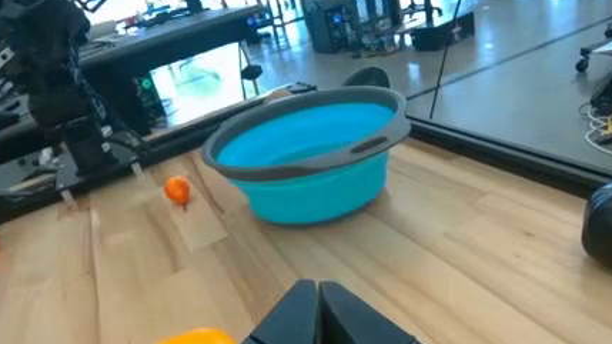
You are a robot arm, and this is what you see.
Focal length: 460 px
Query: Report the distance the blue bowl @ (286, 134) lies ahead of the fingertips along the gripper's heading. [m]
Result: 0.421 m.
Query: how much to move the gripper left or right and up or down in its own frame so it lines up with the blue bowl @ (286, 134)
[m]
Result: 0.006 m to the left; 0.038 m down.
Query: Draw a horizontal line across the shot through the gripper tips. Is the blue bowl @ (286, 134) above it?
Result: Yes.
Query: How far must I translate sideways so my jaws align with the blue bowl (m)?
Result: 0.006 m to the left.
